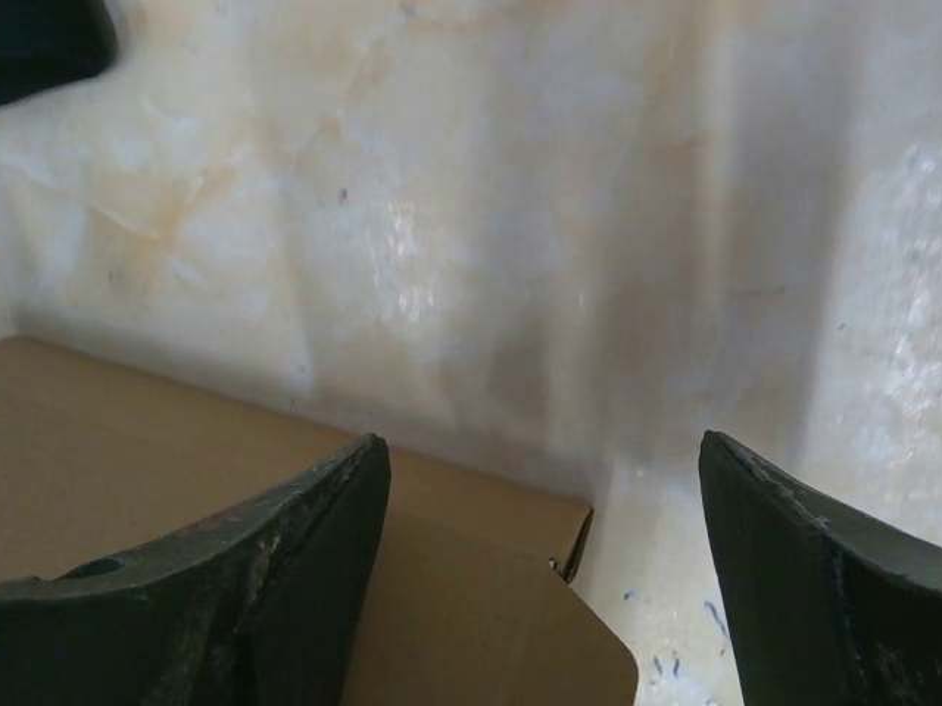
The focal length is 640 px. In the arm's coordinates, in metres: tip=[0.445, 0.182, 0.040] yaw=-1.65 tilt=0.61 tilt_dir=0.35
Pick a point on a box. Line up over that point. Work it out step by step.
Box: pixel (81, 444)
Where the gripper would land: (566, 412)
Gap right in the picture ≈ -0.120 m
Gap up in the picture ≈ -0.008 m
Picture right, in the arm's axes = (cos(yaw), sin(yaw)) = (cos(-1.65), sin(-1.65)) = (-0.079, -0.997)
Picture up, in the arm's axes = (-sin(yaw), cos(yaw)) = (0.997, -0.079)
Move = gap right · picture right + gap up · picture up = -0.120 · (-0.079, -0.997) + (-0.008) · (0.997, -0.079) = (0.002, 0.120) m
Target = tip + move = (0.445, 0.182) + (0.002, 0.120) = (0.447, 0.302) m
Distance to move = √(0.002² + 0.120²) = 0.120 m
Lined up already (within 0.02 m)? 0.120 ≥ 0.02, so no
